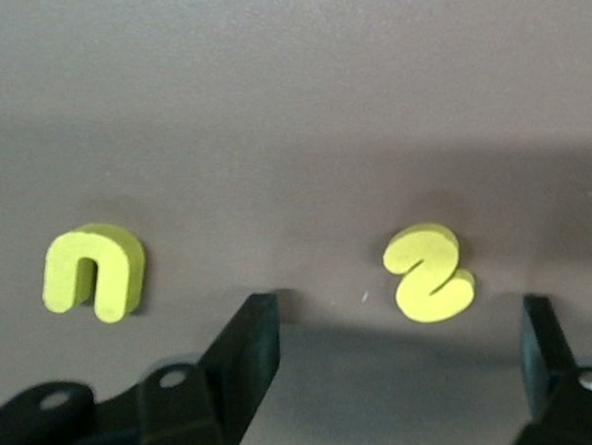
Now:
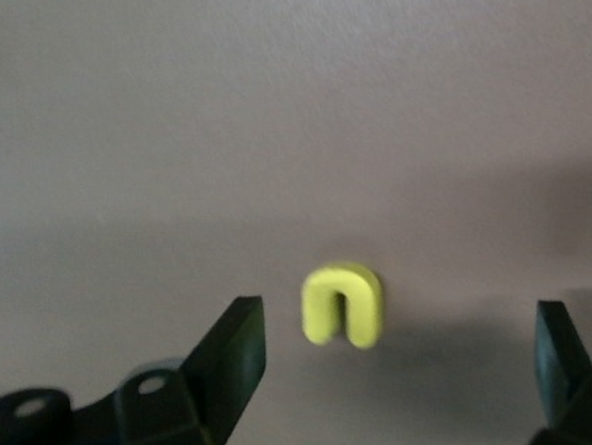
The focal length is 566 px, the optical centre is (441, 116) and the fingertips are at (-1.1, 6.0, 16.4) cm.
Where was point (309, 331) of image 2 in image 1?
[49, 299]
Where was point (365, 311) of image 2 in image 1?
[118, 282]
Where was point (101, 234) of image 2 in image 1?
out of view
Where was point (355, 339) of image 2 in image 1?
[100, 312]
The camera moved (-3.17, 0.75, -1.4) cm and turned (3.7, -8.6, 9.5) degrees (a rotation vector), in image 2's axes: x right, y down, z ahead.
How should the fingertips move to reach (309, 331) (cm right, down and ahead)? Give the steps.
Same point in image 1: (49, 299)
Lens distortion: small
Corrected for the turn = (49, 299) rotated by (-3.7, 8.6, -9.5) degrees = (191, 376)
Shift in x = 191 - 309 = -118 px
Pixels from centre = 191 - 441 = -250 px
Depth = (focal length * move right - pixels from centre * move ahead) / shift = (566 * (-3.17) - (-250) * (-1.4)) / (-118) = (-1794.22 - 350) / (-118) = -2144.22 / (-118) = 18.2 cm
Right of the camera = (x - centre x) * depth / focal length = (309 - 441) * 18.2 / 566 = -4.2 cm
Down from the camera = (y - centre y) * depth / focal length = (331 - 116) * 18.2 / 566 = 6.9 cm
From the fingertips = (right, down, depth) - fingertips = (-4.2, 6.9, 18.2) - (-1.1, 6.0, 16.4) = (-3.1, 0.9, 1.8) cm
Between the fingers? no
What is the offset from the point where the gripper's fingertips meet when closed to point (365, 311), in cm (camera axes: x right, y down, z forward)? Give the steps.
Same point in image 1: (118, 282)
Lens distortion: small
Corrected for the turn = (118, 282) rotated by (-3.7, 8.6, -9.5) degrees = (249, 352)
Shift in x = 249 - 365 = -116 px
Pixels from centre = 249 - 441 = -192 px
Depth = (focal length * move right - pixels from centre * move ahead) / shift = (566 * (-3.17) - (-192) * (-1.4)) / (-116) = (-1794.22 - 268.8) / (-116) = -2063.02 / (-116) = 17.8 cm
Right of the camera = (x - centre x) * depth / focal length = (365 - 441) * 17.8 / 566 = -2.4 cm
Down from the camera = (y - centre y) * depth / focal length = (311 - 116) * 17.8 / 566 = 6.1 cm
From the fingertips = (right, down, depth) - fingertips = (-2.4, 6.1, 17.8) - (-1.1, 6.0, 16.4) = (-1.3, 0.1, 1.4) cm
Between the fingers? maybe
